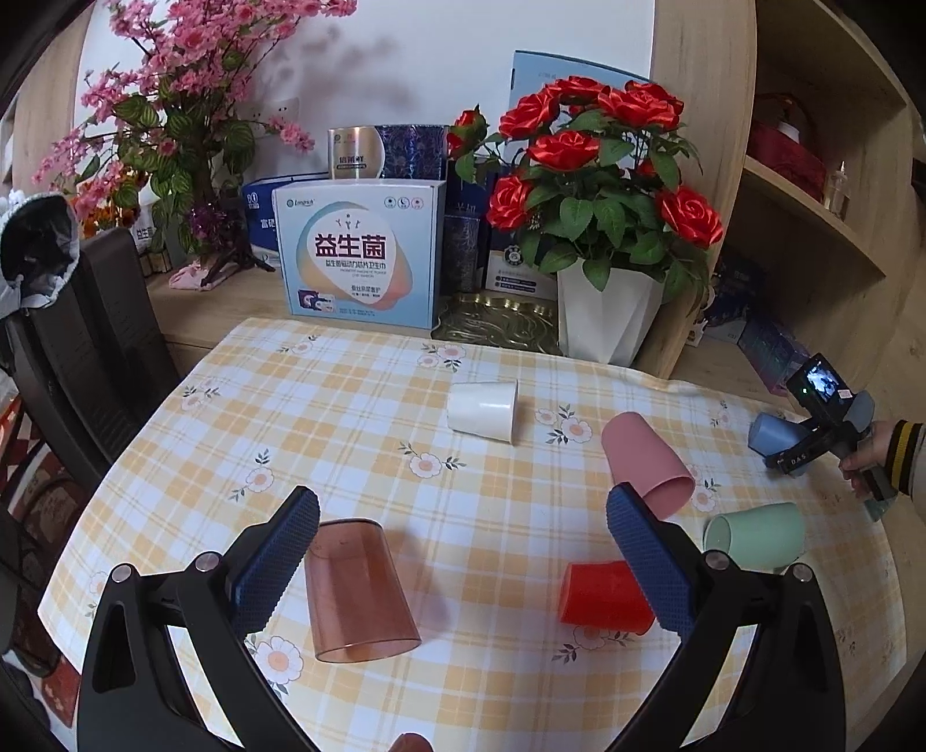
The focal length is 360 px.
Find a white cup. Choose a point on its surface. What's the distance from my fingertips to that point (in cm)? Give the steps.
Where the fingertips would meet: pixel (459, 477), depth: about 13.1 cm
White cup: pixel (482, 410), depth: about 34.7 cm
Forward = object depth - fingertip depth = 34.7 - 13.1 = 21.6 cm
Right of the fingertips: about 2.2 cm
Down from the fingertips: about -0.9 cm
Total distance = sqrt(forward^2 + right^2 + down^2) = sqrt(21.6^2 + 2.2^2 + (-0.9)^2) = 21.7 cm
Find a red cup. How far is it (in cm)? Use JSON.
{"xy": [601, 596], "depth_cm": 20.4}
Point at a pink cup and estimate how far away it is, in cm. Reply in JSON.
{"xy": [645, 462], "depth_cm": 29.2}
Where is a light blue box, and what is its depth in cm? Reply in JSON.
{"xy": [358, 255], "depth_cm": 52.3}
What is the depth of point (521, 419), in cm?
40.9
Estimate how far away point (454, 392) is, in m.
0.36
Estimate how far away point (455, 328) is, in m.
0.60
